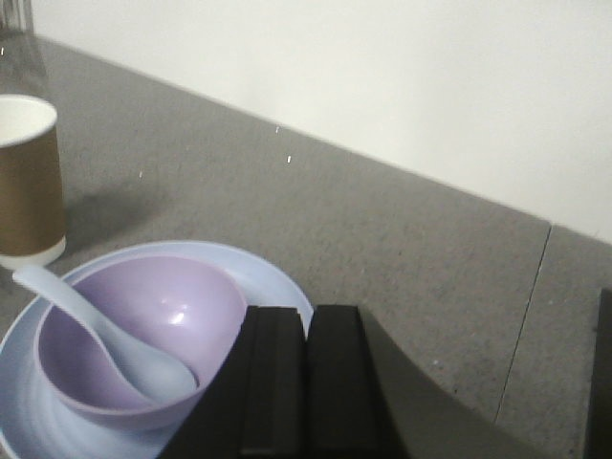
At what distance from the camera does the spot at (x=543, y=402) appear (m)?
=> 0.377
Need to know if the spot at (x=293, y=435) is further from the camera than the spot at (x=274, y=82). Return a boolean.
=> False
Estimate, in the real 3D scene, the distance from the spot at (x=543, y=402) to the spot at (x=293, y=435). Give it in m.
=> 0.375
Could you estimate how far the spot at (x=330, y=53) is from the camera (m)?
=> 0.652
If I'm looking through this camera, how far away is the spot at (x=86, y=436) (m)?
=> 0.310
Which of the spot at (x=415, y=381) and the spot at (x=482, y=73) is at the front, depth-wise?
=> spot at (x=415, y=381)
